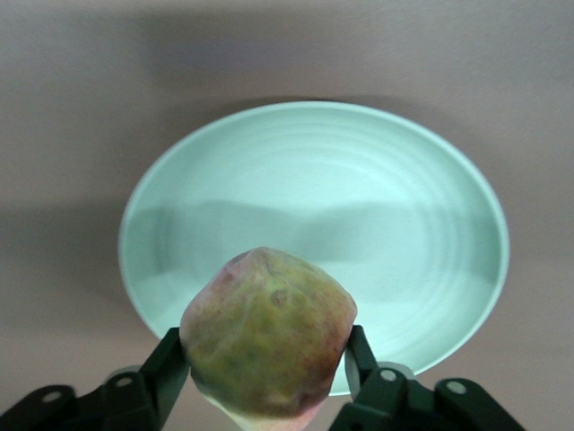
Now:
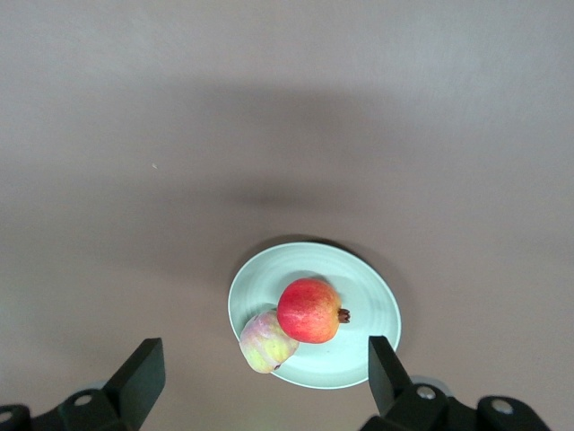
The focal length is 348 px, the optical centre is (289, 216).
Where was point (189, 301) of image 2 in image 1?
[60, 298]
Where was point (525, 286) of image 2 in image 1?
out of view
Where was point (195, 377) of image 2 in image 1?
hidden
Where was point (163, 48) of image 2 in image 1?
out of view
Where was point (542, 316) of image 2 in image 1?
out of view
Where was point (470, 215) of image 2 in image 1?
out of view
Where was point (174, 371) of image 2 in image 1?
hidden
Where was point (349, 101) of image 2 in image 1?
out of view
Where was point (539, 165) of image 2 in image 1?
out of view
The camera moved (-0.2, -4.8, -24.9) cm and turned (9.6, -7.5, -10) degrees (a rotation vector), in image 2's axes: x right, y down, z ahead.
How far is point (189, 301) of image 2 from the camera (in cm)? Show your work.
In image 1: (60, 298)
Lens distortion: small
With the camera's turn undone = (60, 298) rotated by (-9.6, 7.5, 10) degrees = (97, 317)
Disparity in x = 97 - 189 = -92 px
Pixels from centre = 97 - 289 = -192 px
Depth = (focal length × move right - pixels from centre × move ahead) / disparity = (348 × (-0.2) - (-192) × (-24.9)) / (-92) = (-69.6 - 4780.8) / (-92) = -4850.4 / (-92) = 52.7 cm
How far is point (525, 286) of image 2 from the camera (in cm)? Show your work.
In image 1: out of view, so can't triangulate
Depth by eye ≈ 39.1 cm
